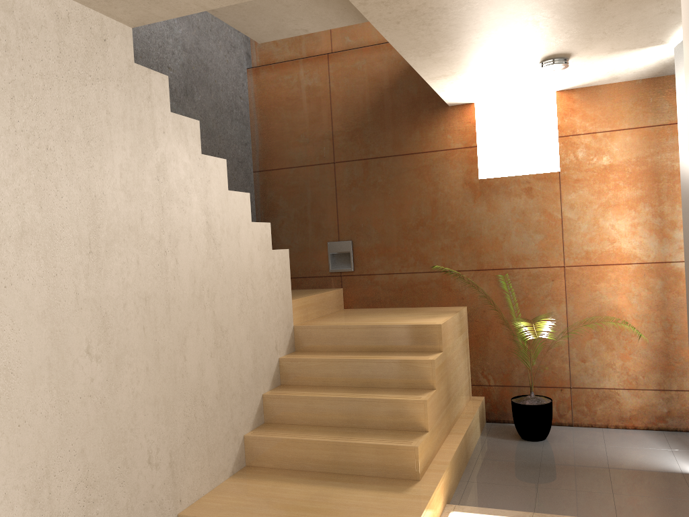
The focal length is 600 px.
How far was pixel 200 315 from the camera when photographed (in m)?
3.16

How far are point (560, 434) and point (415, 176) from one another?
2253mm

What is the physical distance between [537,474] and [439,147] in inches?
99.1

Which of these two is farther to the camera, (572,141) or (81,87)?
(572,141)

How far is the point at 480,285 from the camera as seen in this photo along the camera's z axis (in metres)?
4.72

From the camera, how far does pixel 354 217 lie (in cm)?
507

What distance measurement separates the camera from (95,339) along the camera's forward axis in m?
2.46

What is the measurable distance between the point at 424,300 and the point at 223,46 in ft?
8.91

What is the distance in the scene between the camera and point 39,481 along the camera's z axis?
217cm

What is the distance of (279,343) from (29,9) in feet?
7.95

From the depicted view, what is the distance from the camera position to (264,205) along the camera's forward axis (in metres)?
5.37

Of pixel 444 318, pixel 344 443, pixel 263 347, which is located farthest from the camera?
pixel 444 318

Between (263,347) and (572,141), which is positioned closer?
(263,347)

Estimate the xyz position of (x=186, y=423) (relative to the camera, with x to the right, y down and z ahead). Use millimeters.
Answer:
(-794, 832, 3004)

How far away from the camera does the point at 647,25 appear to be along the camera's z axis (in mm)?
3144

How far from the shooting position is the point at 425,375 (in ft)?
11.9

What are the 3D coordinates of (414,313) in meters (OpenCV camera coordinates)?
(0.53, 0.41, 4.51)

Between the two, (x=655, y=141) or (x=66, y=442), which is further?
(x=655, y=141)

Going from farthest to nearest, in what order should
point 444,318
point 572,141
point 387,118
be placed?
point 387,118 → point 572,141 → point 444,318

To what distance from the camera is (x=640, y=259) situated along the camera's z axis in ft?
14.1

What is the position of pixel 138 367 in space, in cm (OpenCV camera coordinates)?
(-93, 49, 270)

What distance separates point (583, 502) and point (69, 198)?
298cm

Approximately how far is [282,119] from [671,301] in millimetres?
3417
